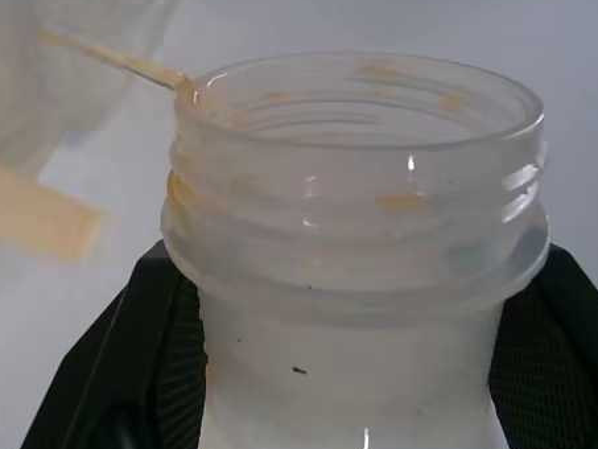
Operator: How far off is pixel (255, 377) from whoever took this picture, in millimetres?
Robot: 77 millimetres
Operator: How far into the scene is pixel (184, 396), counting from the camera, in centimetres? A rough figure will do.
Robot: 7 centimetres
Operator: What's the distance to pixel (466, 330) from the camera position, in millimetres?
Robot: 71 millimetres
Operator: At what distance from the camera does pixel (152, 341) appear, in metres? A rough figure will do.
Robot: 0.06 metres
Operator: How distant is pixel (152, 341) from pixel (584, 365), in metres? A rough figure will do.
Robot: 0.05 metres
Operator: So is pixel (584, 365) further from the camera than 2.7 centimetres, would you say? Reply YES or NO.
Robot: YES
